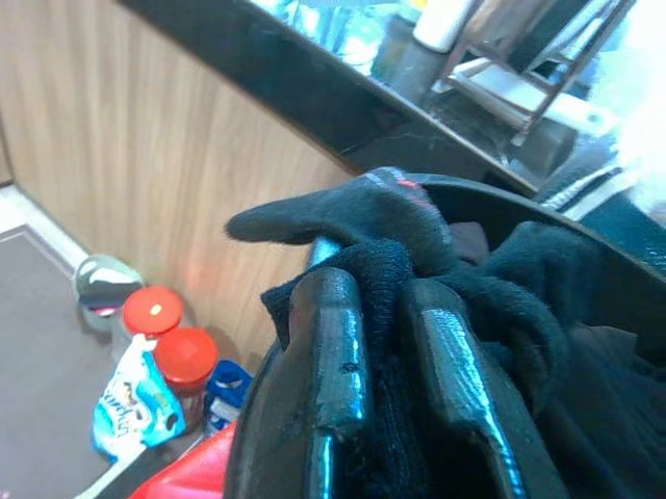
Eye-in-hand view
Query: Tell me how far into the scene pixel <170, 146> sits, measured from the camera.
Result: Pixel <170, 146> sits about 0.686 meters away.
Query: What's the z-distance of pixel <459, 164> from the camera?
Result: 0.430 meters or so.
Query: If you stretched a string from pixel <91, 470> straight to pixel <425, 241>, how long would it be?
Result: My estimate is 0.884 meters.
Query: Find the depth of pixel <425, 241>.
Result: Roughly 0.144 meters.
